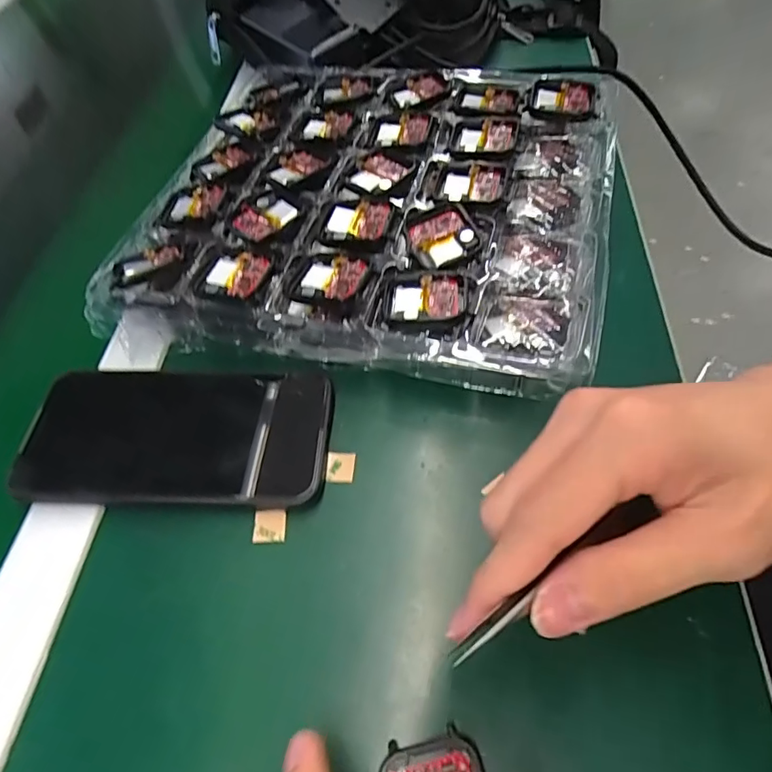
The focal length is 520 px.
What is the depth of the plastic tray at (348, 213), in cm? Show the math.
Opposite edges: (90, 277), (605, 311)
Physical span across the line of sight ≈ 33.5 cm
Span in pixels = sqrt((605 - 90)^2 + (311 - 277)^2) = 516 px
Depth = focal length * physical span / span in pixels = 520 * 33.5 / 516 = 33.8 cm
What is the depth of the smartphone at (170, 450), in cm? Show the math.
Opposite edges: (22, 442), (328, 450)
Physical span across the line of sight ≈ 16.3 cm
Span in pixels = sqrt((328 - 22)^2 + (450 - 442)^2) = 306 px
Depth = focal length * physical span / span in pixels = 520 * 16.3 / 306 = 27.7 cm
